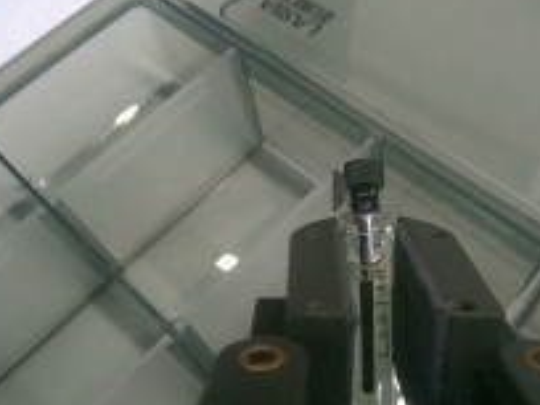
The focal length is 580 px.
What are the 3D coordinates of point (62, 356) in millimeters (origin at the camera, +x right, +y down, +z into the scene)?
(-58, 43, 163)

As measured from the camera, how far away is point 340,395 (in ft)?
0.245

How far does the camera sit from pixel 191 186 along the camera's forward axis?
0.582ft

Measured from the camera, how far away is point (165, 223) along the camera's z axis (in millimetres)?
178

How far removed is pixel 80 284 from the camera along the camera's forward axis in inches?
6.46

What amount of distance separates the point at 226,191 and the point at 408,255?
0.102 m

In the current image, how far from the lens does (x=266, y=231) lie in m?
0.174

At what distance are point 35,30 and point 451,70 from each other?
6.41 inches

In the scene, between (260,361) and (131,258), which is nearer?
(260,361)

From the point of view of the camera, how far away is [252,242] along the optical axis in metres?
0.174

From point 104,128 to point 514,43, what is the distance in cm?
14.6

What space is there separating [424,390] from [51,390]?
0.118 meters

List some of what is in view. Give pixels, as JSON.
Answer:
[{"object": "small glass vial", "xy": [369, 308]}]

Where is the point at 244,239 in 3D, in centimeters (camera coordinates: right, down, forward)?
(-0.7, 1.1, 17.4)

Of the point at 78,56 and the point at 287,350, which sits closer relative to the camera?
the point at 287,350

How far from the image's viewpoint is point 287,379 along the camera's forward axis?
6.6 cm

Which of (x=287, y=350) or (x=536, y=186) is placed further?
(x=536, y=186)

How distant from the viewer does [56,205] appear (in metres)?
0.141
